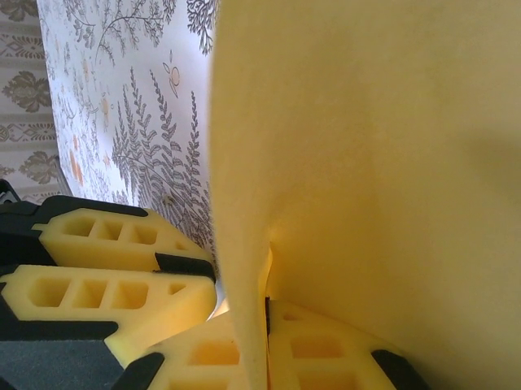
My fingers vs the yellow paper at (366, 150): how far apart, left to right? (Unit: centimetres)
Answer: 1.9 cm right
